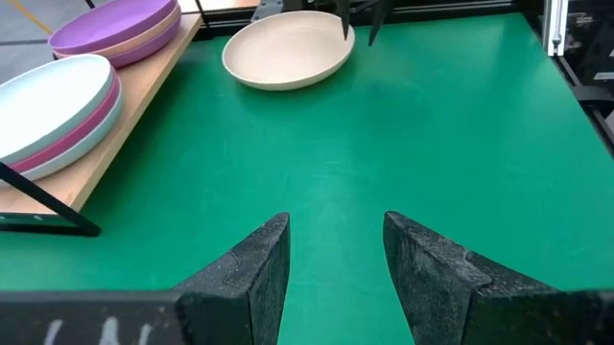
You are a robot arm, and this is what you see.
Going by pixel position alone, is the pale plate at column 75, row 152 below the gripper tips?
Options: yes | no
no
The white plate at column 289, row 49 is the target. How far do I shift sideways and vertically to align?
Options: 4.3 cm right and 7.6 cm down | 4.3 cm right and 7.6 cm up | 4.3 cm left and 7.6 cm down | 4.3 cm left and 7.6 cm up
4.3 cm left and 7.6 cm up
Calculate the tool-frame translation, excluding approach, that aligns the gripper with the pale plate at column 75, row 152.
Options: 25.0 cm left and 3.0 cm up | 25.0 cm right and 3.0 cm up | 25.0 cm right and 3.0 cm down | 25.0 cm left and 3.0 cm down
25.0 cm left and 3.0 cm down
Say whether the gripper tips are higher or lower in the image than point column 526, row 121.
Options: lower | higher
lower
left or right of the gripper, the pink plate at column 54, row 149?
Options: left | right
left
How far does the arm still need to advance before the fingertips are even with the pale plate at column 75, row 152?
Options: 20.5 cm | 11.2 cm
20.5 cm
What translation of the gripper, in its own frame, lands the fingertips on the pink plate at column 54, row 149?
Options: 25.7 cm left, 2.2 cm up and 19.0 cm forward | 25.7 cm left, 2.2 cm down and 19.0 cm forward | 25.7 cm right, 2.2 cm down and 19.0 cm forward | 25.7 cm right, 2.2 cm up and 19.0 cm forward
25.7 cm left, 2.2 cm down and 19.0 cm forward
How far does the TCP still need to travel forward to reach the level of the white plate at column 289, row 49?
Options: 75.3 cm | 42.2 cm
42.2 cm
